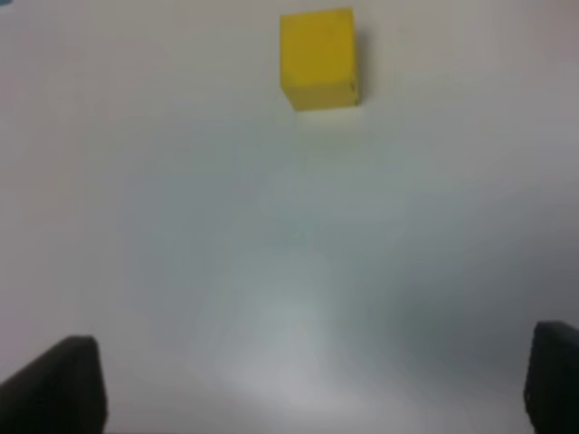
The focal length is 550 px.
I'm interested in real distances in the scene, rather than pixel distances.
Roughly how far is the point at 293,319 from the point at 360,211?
0.071 meters

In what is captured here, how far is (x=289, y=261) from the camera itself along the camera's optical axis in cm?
31.1

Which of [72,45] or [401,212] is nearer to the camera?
[401,212]

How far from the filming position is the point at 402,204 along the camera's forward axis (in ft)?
1.007

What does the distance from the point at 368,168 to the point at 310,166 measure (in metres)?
0.033

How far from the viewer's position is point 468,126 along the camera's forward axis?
0.310 metres

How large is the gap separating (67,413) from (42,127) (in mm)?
301

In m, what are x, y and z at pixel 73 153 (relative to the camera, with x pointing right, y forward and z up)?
(-0.137, 0.349, 0.041)

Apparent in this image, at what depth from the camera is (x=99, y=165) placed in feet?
1.131

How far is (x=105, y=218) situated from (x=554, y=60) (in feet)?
0.900

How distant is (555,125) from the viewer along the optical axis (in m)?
0.301

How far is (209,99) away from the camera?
341 millimetres

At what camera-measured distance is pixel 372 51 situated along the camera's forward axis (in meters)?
0.328

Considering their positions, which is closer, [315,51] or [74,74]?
[315,51]

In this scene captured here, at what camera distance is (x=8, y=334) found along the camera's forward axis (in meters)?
0.330

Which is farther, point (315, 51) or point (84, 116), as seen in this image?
point (84, 116)

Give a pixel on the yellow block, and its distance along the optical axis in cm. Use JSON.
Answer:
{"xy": [318, 59], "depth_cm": 28.2}

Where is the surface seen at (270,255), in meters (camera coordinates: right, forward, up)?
(-0.012, 0.314, -0.022)
